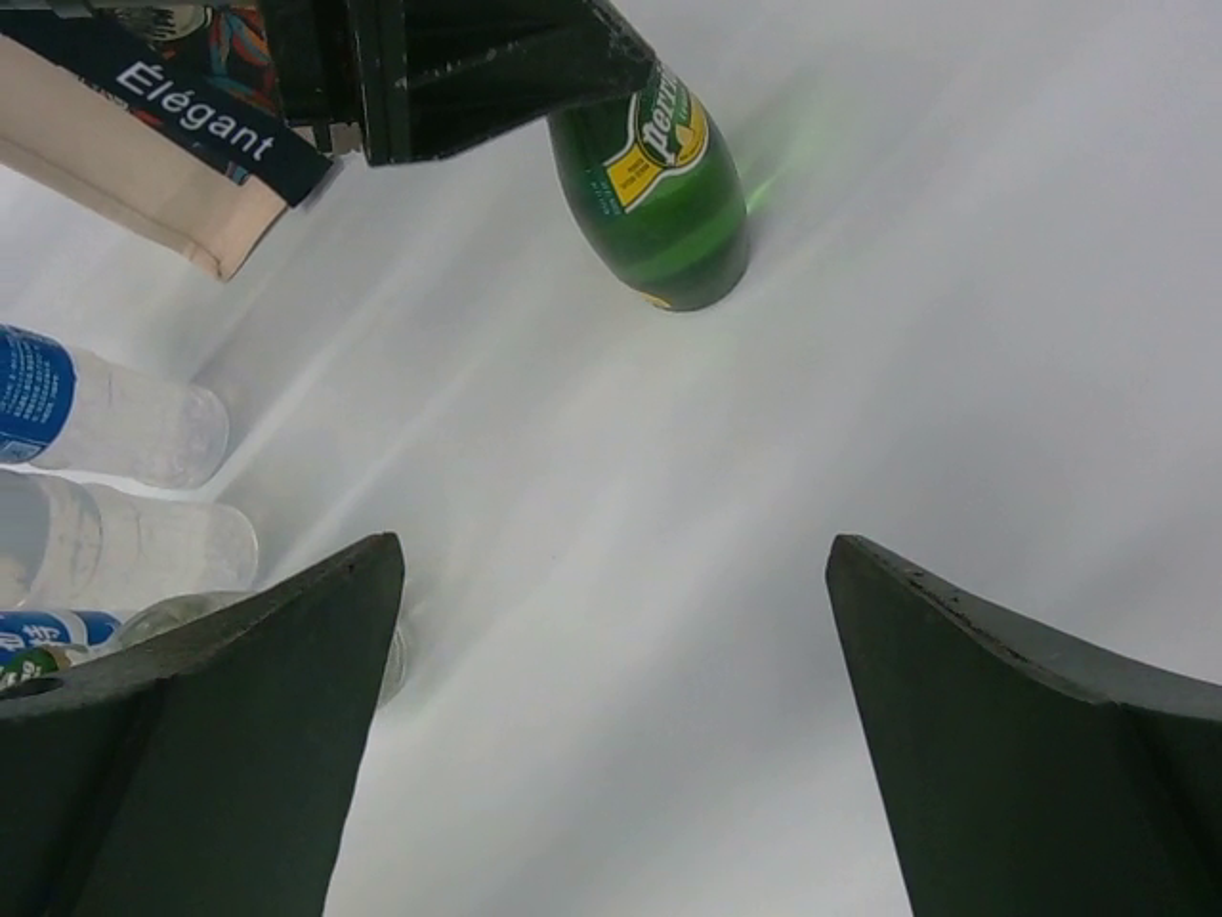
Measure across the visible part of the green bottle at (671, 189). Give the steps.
True span ≈ 6.4 cm
Endpoints: (583, 233), (732, 160)
Apparent span = √((732 − 583)² + (233 − 160)²) = 166 px
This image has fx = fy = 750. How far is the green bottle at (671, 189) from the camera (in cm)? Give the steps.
Distance = focal length × true span ÷ apparent span = 750 × 6.4 ÷ 166 = 28.9 cm
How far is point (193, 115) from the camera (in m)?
0.396
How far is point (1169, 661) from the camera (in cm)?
27.4
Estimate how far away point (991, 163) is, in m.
0.330
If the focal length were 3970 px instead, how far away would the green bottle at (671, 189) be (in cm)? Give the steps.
Distance = focal length × true span ÷ apparent span = 3970 × 6.4 ÷ 166 = 153.1 cm
